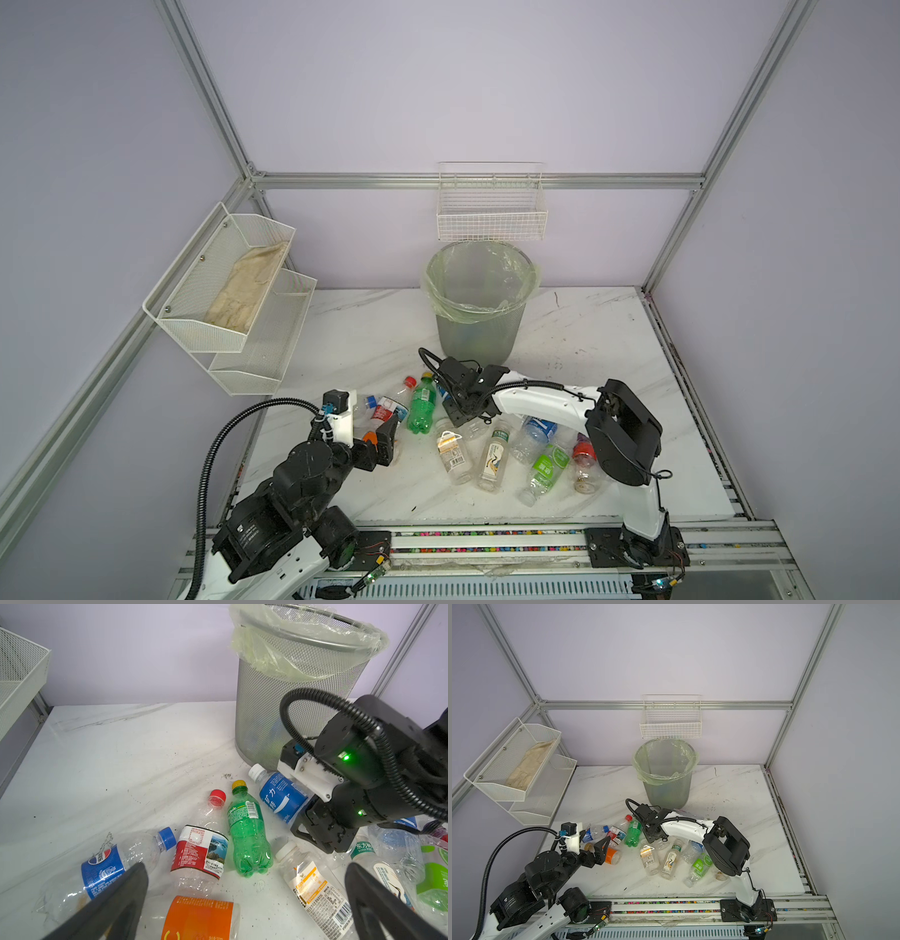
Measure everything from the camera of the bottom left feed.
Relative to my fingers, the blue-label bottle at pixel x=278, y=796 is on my right.
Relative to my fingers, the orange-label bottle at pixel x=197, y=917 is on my left.
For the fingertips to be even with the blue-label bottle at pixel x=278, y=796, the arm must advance 23.5 centimeters.
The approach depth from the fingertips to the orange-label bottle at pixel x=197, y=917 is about 7.0 centimeters.
